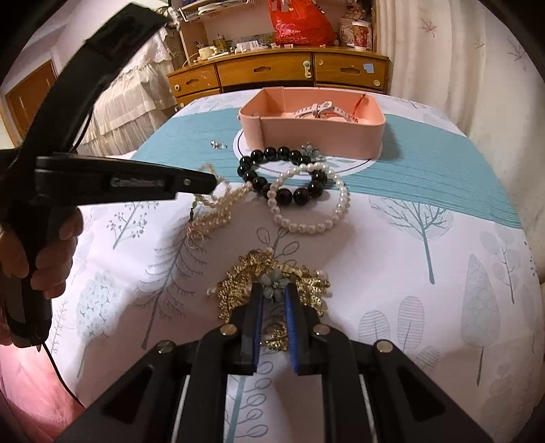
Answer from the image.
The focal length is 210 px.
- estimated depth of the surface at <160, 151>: 0.299 metres
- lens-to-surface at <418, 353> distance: 0.098 metres
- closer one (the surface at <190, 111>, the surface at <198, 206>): The surface at <198, 206>
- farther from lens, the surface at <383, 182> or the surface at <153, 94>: The surface at <153, 94>
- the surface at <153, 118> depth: 1.006 metres
